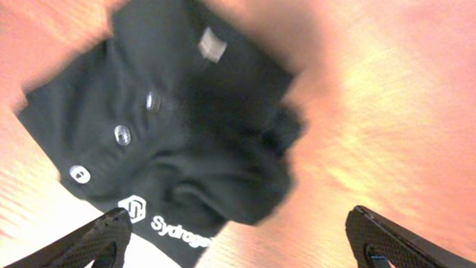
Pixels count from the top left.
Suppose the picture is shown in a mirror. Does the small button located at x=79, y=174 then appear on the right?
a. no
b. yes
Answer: b
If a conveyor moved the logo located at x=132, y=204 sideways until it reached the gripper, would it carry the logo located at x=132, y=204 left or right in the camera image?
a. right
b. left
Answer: a
